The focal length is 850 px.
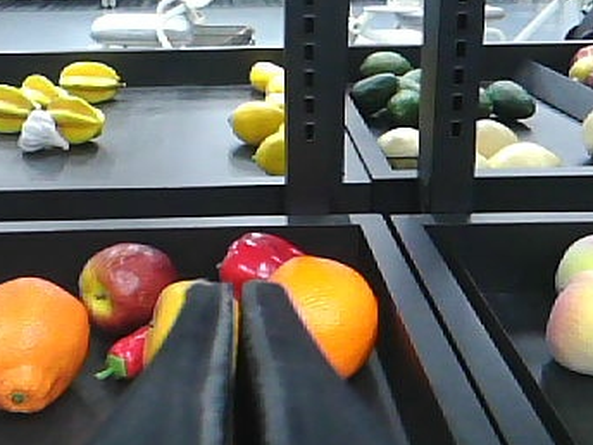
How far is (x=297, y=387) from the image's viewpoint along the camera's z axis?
0.090m

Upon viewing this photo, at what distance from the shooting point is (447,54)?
750 millimetres

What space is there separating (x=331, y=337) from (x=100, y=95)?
90.3 cm

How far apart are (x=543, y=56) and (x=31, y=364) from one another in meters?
1.205

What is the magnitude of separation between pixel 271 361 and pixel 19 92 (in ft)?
4.107

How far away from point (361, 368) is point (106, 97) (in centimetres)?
87.9

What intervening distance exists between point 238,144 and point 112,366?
2.000 feet

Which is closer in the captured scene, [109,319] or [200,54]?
[109,319]

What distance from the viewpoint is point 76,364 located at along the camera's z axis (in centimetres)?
62.4

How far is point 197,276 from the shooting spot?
781mm

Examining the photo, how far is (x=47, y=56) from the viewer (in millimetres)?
1473

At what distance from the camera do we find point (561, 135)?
125.0cm

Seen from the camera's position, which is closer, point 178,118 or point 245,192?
point 245,192

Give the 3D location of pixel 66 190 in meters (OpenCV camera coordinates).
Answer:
(-0.234, -0.032, 0.853)

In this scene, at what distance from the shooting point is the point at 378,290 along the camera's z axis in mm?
702

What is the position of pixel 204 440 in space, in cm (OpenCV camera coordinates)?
(-0.8, 2.0, 8.0)

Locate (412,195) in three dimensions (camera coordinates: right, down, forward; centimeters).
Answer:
(11.7, -2.8, 87.9)

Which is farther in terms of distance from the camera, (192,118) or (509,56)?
(509,56)

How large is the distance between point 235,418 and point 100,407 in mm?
550

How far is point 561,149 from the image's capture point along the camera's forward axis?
1.185 meters

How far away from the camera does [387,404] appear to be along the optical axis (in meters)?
0.636

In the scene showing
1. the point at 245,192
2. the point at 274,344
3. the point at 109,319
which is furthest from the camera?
the point at 245,192

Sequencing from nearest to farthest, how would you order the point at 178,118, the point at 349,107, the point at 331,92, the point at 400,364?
the point at 400,364
the point at 331,92
the point at 349,107
the point at 178,118
